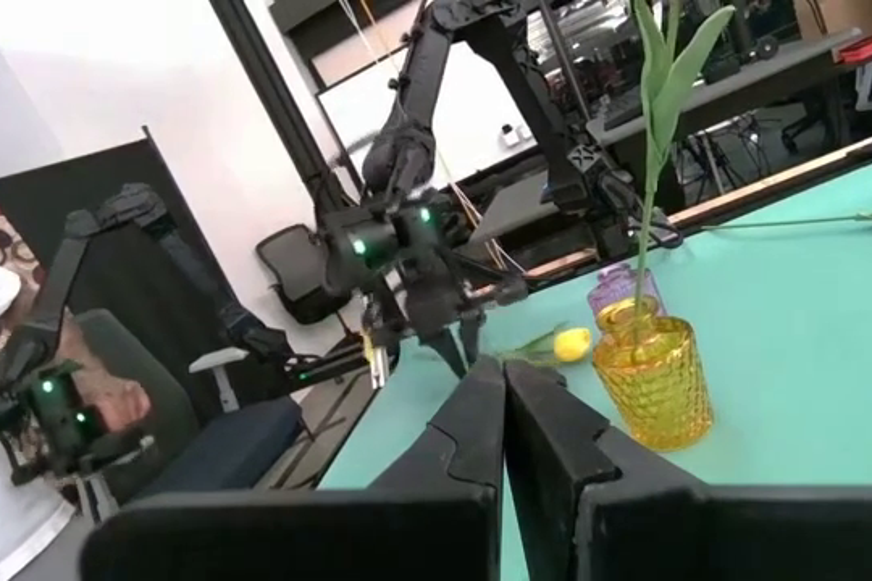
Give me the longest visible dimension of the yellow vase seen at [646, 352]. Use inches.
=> 4.3
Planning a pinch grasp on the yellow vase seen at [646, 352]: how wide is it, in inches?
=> 2.6
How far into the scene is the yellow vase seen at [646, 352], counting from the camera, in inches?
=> 14.3
